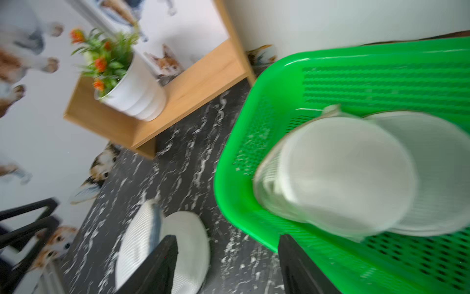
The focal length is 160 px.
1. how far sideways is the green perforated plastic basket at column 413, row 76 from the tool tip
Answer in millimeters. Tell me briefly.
235 millimeters right, more or less.
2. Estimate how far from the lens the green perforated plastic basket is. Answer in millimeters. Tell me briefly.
The green perforated plastic basket sits about 210 millimeters away.
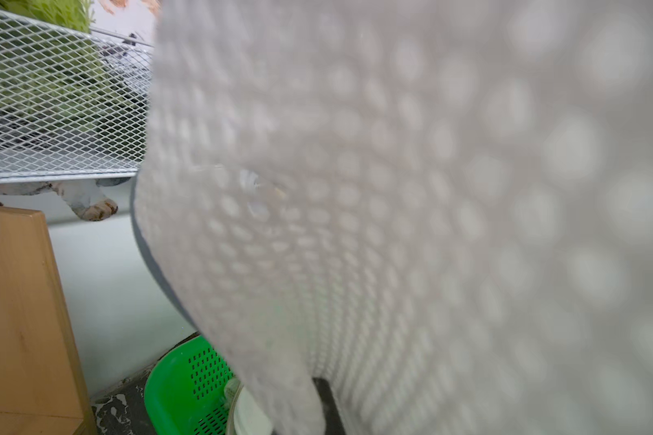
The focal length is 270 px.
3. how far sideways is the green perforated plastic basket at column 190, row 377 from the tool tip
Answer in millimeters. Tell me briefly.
170 millimeters left, more or less.
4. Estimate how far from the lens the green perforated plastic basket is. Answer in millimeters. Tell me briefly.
The green perforated plastic basket sits about 386 millimeters away.
